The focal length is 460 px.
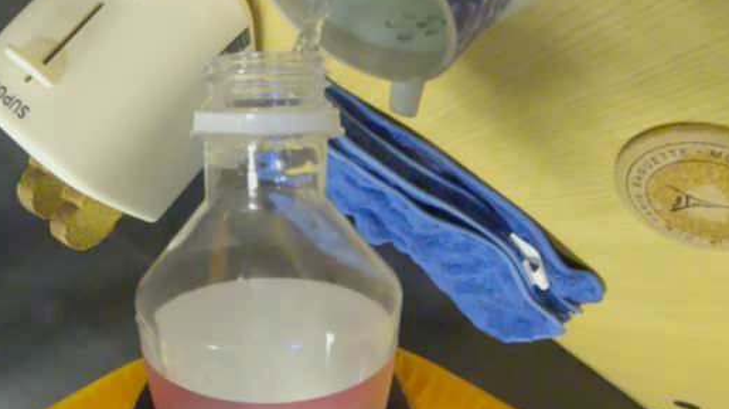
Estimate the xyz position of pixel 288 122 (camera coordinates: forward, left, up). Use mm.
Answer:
(87, 15, 18)

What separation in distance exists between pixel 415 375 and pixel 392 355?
2.6 cm

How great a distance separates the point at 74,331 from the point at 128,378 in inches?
15.84

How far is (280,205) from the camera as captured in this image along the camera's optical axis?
9.3 centimetres

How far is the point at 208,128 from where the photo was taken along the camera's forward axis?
0.087 metres

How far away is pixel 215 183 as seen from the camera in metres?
0.092

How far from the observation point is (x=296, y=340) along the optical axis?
8.4cm

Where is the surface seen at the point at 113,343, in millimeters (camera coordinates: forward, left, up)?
(420, 263, -182)

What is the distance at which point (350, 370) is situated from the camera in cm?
9.0

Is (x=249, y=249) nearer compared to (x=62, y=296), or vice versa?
(x=249, y=249)

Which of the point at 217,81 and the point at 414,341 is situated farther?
the point at 414,341

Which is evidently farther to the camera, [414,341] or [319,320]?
[414,341]

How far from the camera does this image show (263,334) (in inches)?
3.25

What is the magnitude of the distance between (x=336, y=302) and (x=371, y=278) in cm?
1.2

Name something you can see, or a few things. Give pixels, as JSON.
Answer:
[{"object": "clear water bottle", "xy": [268, 321]}, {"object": "round cork coaster", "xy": [702, 187]}]

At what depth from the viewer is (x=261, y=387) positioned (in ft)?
0.270

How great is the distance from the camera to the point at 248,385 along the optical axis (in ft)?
0.269

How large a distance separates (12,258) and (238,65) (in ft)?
1.508
